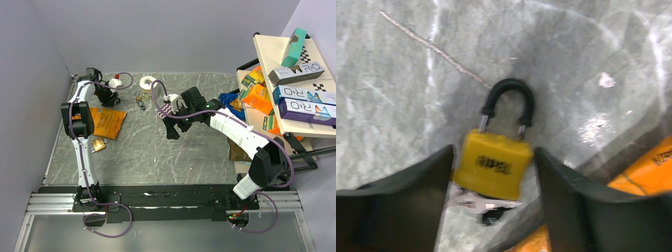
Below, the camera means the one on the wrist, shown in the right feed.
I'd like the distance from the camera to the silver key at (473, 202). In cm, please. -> 14.0 cm
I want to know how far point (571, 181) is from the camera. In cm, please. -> 8.7 cm
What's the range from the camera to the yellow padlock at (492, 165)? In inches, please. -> 5.1 in
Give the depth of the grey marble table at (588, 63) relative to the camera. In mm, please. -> 132 mm
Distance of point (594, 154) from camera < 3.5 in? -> no
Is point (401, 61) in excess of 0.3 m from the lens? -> no
